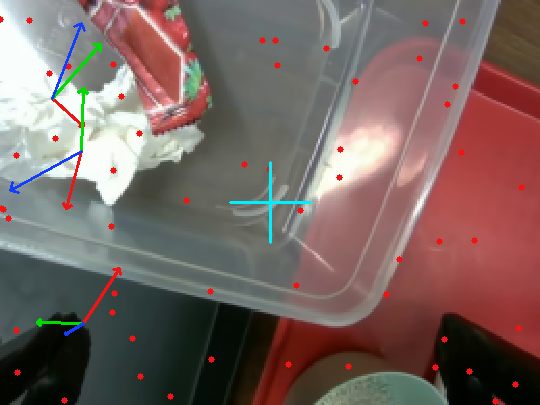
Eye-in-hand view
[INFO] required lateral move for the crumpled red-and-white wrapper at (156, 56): left
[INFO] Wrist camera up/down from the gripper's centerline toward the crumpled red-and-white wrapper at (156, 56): up
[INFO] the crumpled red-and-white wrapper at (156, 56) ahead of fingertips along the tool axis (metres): 0.111
